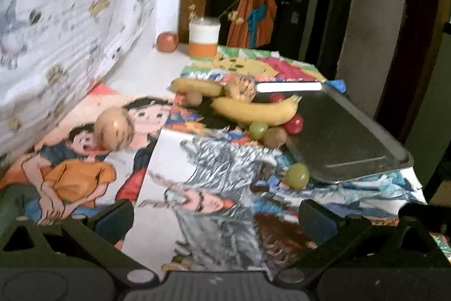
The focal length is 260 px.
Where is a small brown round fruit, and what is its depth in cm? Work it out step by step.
Location: (276, 137)
Endpoints: (263, 137), (286, 137)
Size in the image = 286 − 263 = 23 px
Actual size ≈ 3.0 cm
Distance from the camera = focal length × actual size / size in the image = 260 × 3.0 / 23 = 33.9 cm
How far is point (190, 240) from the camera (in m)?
0.20
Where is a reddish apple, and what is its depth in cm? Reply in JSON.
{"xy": [293, 127], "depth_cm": 36.7}
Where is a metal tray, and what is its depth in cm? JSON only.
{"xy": [339, 143], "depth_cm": 36.6}
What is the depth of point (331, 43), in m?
2.20
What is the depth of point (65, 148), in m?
0.27
